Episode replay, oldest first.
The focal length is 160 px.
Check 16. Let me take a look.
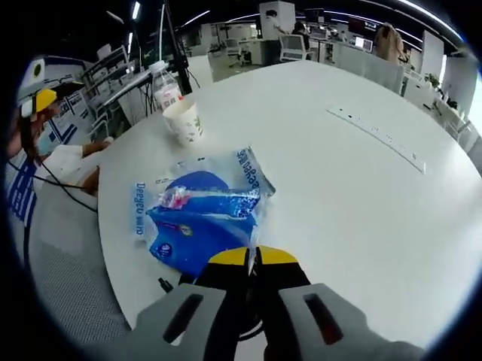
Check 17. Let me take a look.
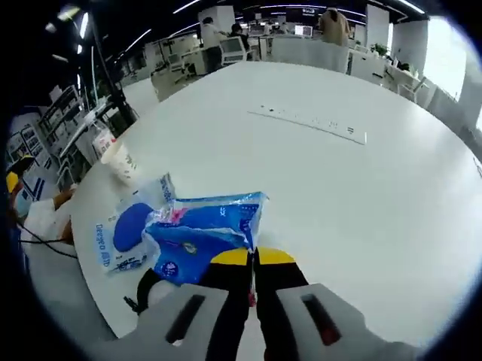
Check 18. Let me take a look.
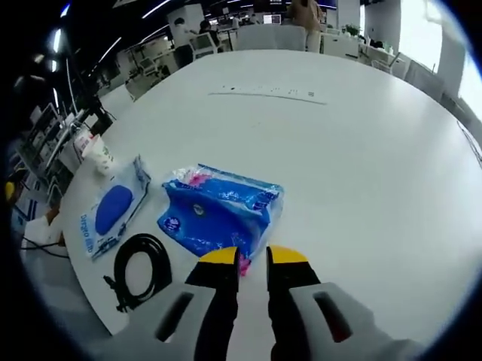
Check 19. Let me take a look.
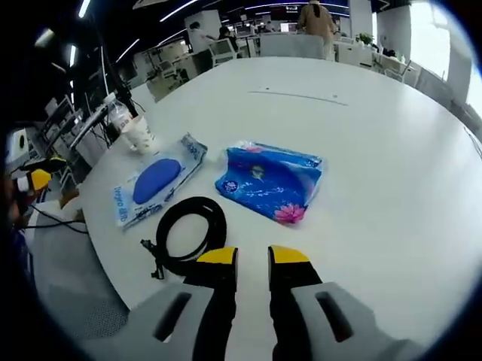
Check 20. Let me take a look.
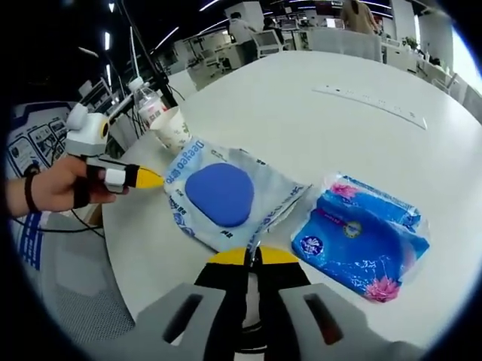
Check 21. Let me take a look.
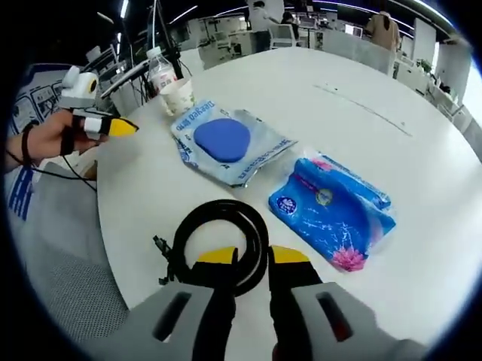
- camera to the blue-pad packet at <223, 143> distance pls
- 231 mm
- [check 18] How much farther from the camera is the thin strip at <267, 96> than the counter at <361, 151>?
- 123 mm
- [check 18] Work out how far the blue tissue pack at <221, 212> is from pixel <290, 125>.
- 185 mm
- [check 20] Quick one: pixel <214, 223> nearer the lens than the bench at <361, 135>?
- Yes
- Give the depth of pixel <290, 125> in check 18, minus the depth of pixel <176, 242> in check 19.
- 69 mm
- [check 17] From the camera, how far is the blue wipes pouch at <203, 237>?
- 139 mm
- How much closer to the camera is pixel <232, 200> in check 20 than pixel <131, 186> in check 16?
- 75 mm
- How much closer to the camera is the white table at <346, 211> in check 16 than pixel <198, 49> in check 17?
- 2841 mm
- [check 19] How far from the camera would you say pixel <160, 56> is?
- 3393 mm
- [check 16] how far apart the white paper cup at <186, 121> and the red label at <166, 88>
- 96 mm
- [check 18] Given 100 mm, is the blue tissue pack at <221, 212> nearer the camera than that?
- No
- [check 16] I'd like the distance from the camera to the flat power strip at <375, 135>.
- 270 mm
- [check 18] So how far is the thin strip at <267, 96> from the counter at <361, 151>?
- 232 mm
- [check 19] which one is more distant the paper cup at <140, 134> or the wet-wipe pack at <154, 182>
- The paper cup
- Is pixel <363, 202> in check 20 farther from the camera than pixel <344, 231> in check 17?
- No
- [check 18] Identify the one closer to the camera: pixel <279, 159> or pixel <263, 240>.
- Pixel <263, 240>
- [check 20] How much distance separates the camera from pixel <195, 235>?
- 171 mm
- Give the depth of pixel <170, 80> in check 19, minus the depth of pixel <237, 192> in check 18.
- 3614 mm
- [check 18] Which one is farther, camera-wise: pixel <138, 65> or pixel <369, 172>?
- Pixel <138, 65>
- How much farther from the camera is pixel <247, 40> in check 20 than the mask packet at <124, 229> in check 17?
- 2277 mm
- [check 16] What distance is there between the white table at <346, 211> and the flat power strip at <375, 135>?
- 229 mm
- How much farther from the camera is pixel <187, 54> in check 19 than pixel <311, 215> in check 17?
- 3036 mm
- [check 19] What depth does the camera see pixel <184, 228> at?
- 197 mm
